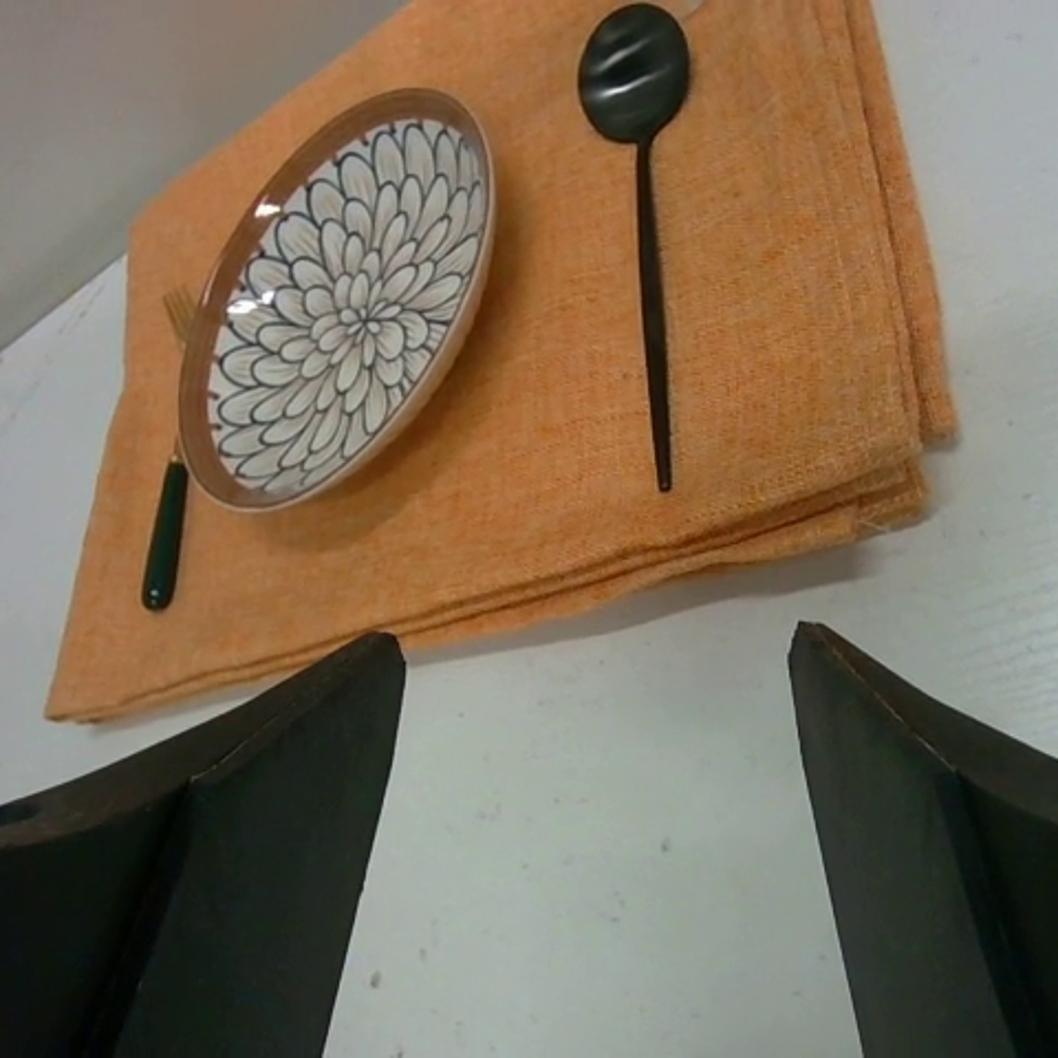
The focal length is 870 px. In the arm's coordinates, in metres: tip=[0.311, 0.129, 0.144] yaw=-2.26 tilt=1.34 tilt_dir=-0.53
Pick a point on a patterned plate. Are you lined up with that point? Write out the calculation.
Patterned plate: pixel (340, 303)
Going straight down, the gripper lands at: (851, 752)
Offset right in the picture ≈ -0.218 m
Offset up in the picture ≈ 0.233 m
Picture right, in the arm's axes = (cos(yaw), sin(yaw)) = (cos(-2.26), sin(-2.26)) = (-0.636, -0.772)
Picture up, in the arm's axes = (-sin(yaw), cos(yaw)) = (0.772, -0.636)
Move = offset right × picture right + offset up × picture up = -0.218 × (-0.636, -0.772) + 0.233 × (0.772, -0.636) = (0.319, 0.020) m
Goal = tip + move = (0.311, 0.129) + (0.319, 0.020) = (0.630, 0.149) m
Distance to move = √(0.319² + 0.020²) = 0.320 m
Lined up (within 0.02 m)? 0.320 ≥ 0.02, so no
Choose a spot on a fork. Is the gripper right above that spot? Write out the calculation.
Fork: pixel (164, 556)
Going straight down, the gripper lands at: (851, 752)
Offset right in the picture ≈ -0.340 m
Offset up in the picture ≈ 0.131 m
Picture right, in the arm's axes = (cos(yaw), sin(yaw)) = (cos(-2.26), sin(-2.26)) = (-0.636, -0.772)
Picture up, in the arm's axes = (-sin(yaw), cos(yaw)) = (0.772, -0.636)
Move = offset right × picture right + offset up × picture up = -0.340 × (-0.636, -0.772) + 0.131 × (0.772, -0.636) = (0.317, 0.179) m
Goal = tip + move = (0.311, 0.129) + (0.317, 0.179) = (0.628, 0.308) m
Distance to move = √(0.317² + 0.179²) = 0.364 m
Lined up (within 0.02 m)? 0.364 ≥ 0.02, so no
